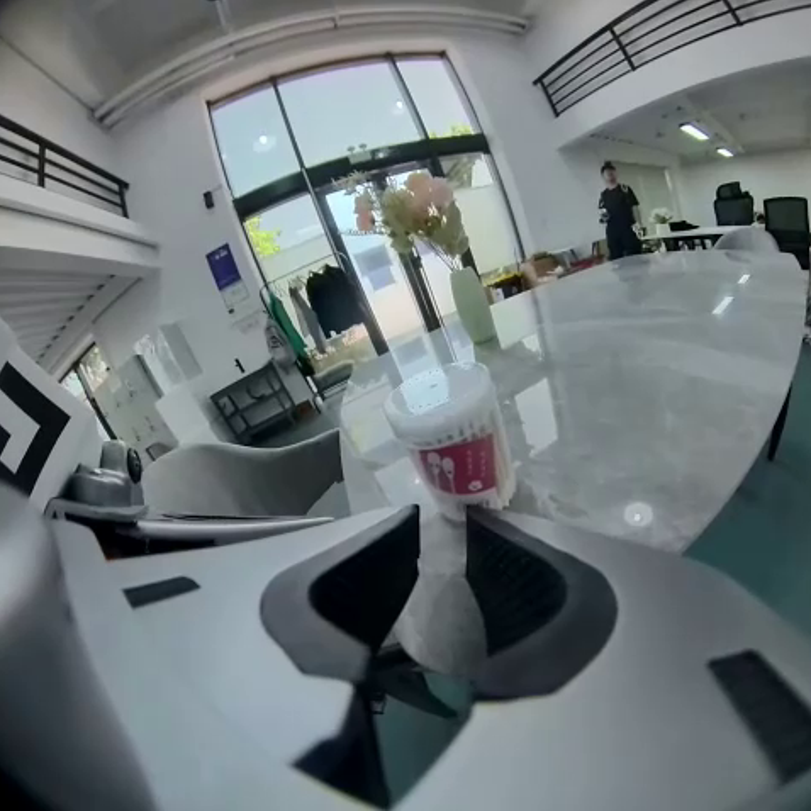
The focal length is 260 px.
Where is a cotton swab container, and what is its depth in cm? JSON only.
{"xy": [445, 411], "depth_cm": 11.4}
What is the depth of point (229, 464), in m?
0.362
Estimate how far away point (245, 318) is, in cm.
232.1
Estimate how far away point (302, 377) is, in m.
2.695
